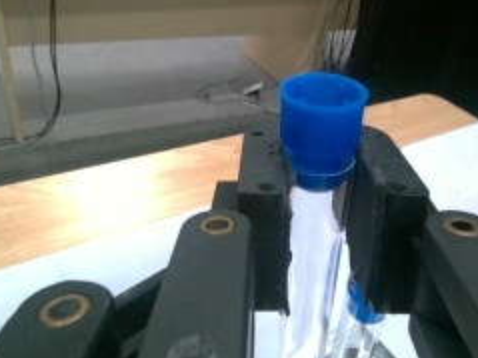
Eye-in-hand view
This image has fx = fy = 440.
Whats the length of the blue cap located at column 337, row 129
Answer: I make the blue cap located at column 337, row 129 about 2.7 cm.
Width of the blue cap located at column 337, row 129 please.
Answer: Close to 1.7 cm.
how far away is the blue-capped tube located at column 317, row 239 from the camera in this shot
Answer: Somewhere near 9.8 cm.
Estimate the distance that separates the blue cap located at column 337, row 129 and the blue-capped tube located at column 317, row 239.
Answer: About 2.6 cm apart.
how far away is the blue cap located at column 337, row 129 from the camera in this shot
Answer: 9.0 cm or so.
